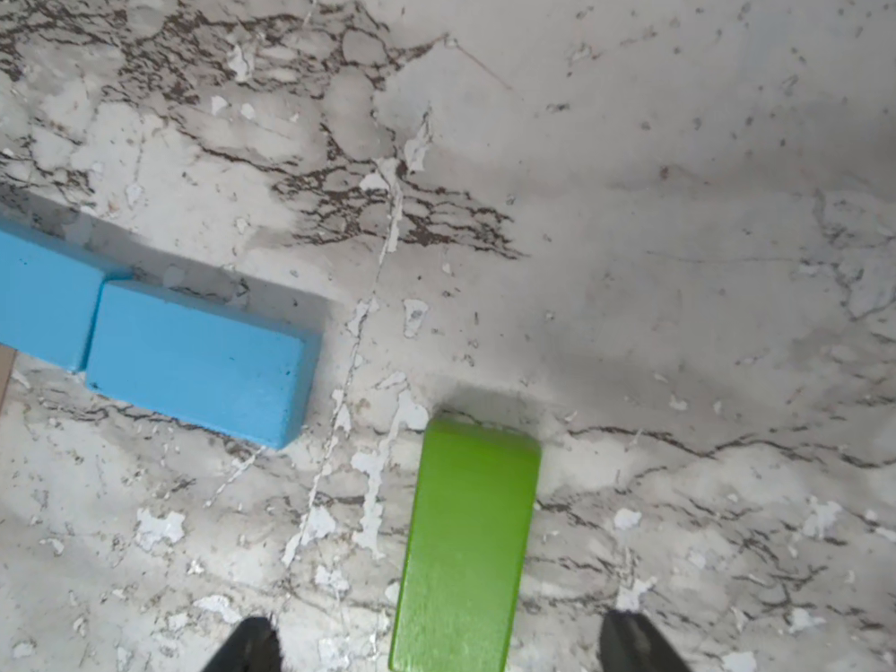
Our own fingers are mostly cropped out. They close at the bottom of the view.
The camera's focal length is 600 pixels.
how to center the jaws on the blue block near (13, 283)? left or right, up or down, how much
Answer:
left: 0.115m and up: 0.020m
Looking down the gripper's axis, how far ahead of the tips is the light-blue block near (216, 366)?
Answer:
roughly 0.073m
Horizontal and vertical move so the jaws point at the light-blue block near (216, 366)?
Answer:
left: 0.056m and up: 0.005m
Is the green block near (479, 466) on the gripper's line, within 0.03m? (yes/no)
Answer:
yes
